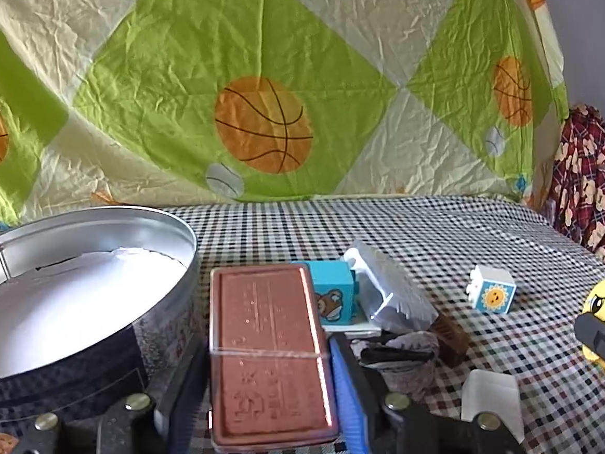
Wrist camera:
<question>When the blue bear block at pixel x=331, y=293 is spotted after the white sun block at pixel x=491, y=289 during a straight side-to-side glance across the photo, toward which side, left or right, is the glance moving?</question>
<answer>Left.</answer>
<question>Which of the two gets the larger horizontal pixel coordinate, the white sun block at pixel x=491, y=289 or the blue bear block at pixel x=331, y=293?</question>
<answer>The white sun block.</answer>
